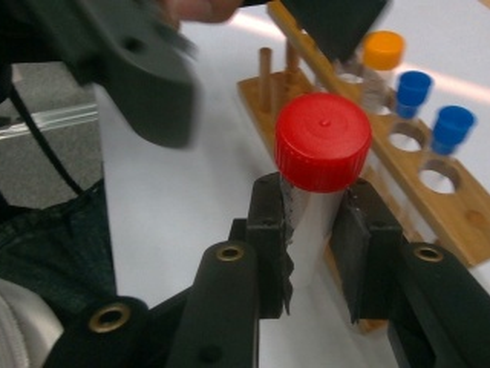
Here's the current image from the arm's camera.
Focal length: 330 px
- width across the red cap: 17 mm
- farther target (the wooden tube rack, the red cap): the wooden tube rack
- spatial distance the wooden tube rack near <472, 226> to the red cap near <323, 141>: 132 mm
